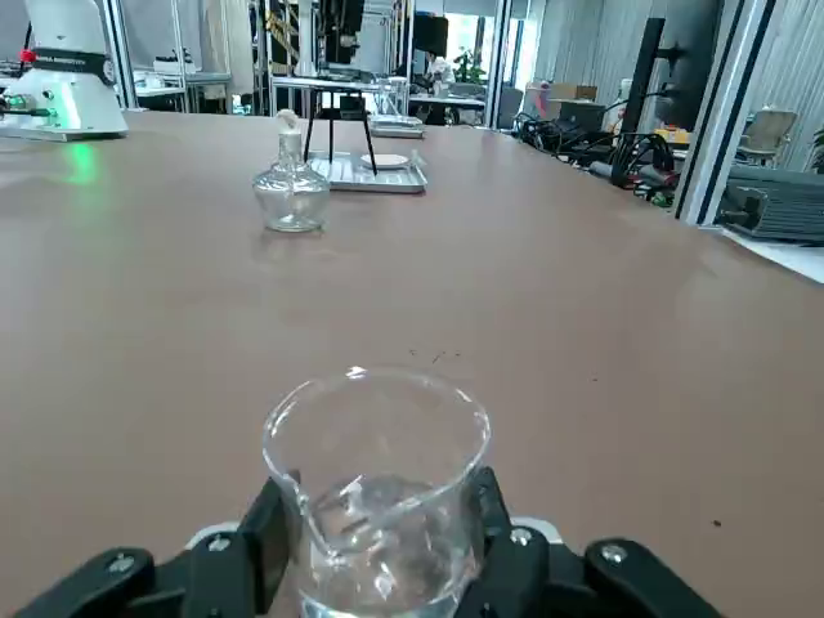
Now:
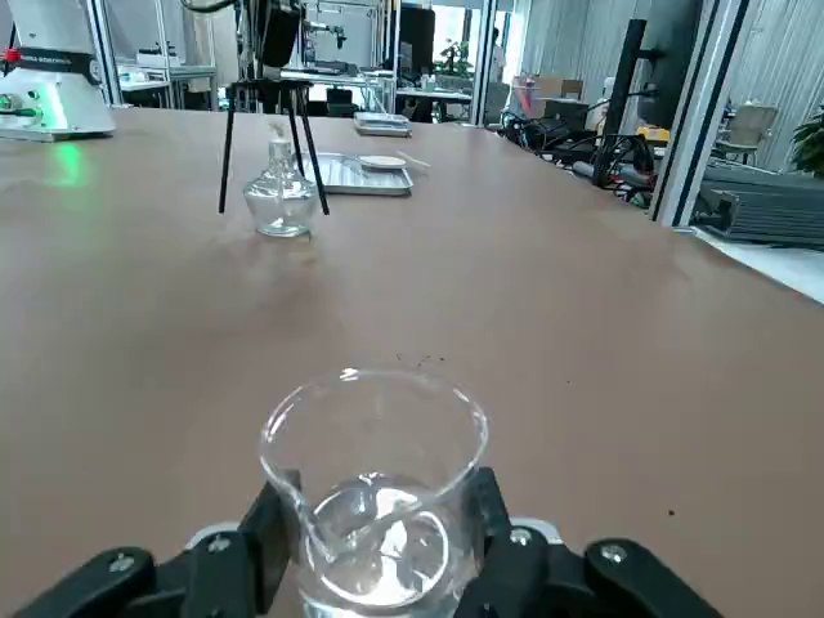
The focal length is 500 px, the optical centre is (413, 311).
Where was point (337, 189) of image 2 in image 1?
[350, 186]
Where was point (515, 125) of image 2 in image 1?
[530, 127]
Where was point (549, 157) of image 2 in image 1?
[564, 158]
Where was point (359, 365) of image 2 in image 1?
[367, 362]
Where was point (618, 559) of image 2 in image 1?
on the gripper
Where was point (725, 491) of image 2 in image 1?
[776, 500]
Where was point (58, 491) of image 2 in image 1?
[41, 489]
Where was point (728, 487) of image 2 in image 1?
[779, 496]
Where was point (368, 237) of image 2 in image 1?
[381, 233]
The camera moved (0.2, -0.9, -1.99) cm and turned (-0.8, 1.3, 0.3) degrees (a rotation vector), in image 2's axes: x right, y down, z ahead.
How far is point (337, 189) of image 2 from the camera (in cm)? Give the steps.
In image 1: (350, 186)
Lens distortion: small
Corrected for the turn = (350, 186) rotated by (0.8, -1.3, -0.3) degrees = (338, 179)
Disparity in y = 179 - 189 = -10 px
Pixels from centre = 179 - 311 = -132 px
Depth = (focal length × move down - pixels from centre × move ahead) / disparity = (500 × (-0.9) - (-132) × (-1.99)) / (-10) = (-450 - 262.68) / (-10) = -712.68 / (-10) = 71.3 cm
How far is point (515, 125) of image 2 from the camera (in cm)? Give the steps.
In image 1: (530, 127)
Lens distortion: small
Corrected for the turn = (530, 127) rotated by (0.8, -1.3, -0.3) degrees = (518, 119)
Disparity in y = 119 - 125 = -6 px, too small to triangulate
Depth ≈ 146.6 cm
